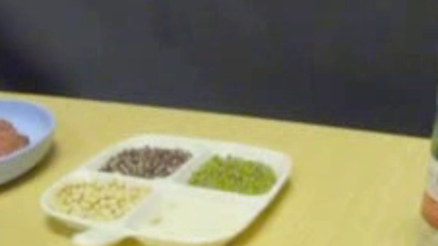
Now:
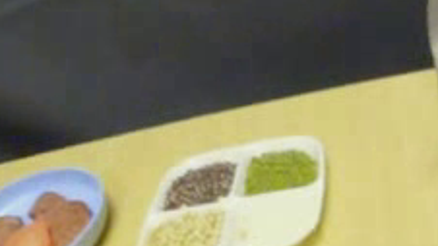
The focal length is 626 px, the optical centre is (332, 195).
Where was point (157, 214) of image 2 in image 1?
[87, 171]
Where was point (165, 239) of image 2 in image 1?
[78, 196]
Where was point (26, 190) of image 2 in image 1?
out of view
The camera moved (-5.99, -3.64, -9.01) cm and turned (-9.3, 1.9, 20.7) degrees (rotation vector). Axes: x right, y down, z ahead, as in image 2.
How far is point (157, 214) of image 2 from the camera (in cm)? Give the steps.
Same point in image 1: (87, 171)
Lens distortion: too large to triangulate
Depth ≈ 54.3 cm
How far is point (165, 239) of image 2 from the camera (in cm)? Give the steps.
Same point in image 1: (78, 196)
Lens distortion: too large to triangulate
Depth ≈ 51.1 cm
